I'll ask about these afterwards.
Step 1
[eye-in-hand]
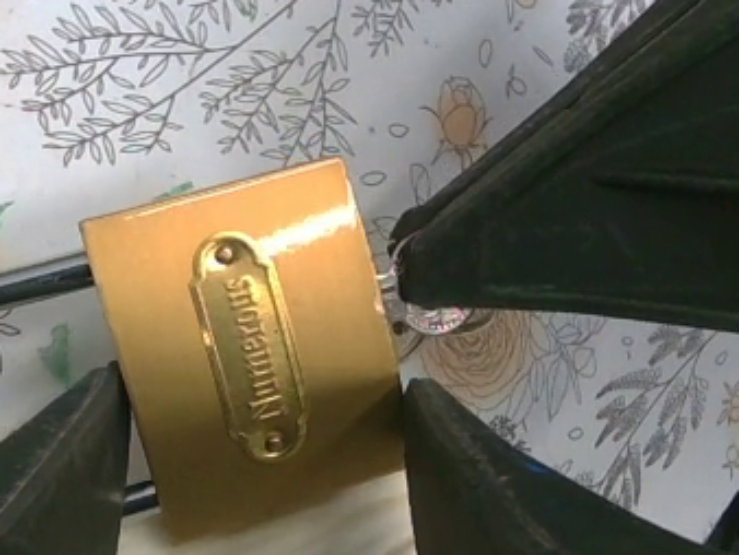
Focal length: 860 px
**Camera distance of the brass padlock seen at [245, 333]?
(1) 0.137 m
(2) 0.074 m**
1

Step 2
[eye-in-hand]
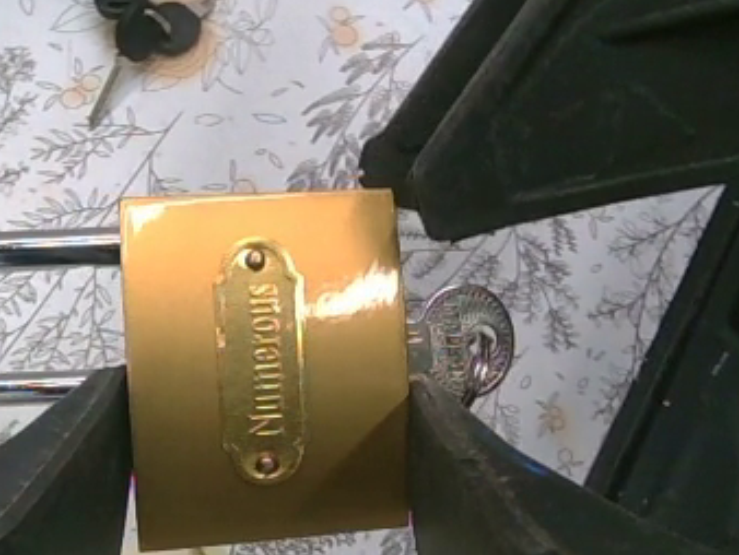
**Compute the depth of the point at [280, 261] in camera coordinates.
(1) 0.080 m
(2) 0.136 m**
2

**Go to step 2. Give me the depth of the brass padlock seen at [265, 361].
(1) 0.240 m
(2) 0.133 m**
2

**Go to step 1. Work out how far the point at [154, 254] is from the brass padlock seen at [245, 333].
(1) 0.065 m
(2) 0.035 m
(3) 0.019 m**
3

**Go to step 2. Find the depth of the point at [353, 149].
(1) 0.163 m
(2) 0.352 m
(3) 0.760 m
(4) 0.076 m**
2

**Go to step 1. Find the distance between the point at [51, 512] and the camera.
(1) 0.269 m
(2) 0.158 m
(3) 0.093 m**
3

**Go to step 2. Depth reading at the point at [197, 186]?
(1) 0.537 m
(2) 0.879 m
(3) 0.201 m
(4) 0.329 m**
4

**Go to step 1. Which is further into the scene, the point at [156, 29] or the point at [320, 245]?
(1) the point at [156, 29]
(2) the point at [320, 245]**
1

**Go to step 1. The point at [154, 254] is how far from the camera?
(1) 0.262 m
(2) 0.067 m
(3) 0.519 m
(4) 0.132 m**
4

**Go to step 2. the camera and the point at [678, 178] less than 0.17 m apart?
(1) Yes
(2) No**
1

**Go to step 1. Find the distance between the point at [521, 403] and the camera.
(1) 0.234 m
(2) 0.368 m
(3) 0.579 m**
1

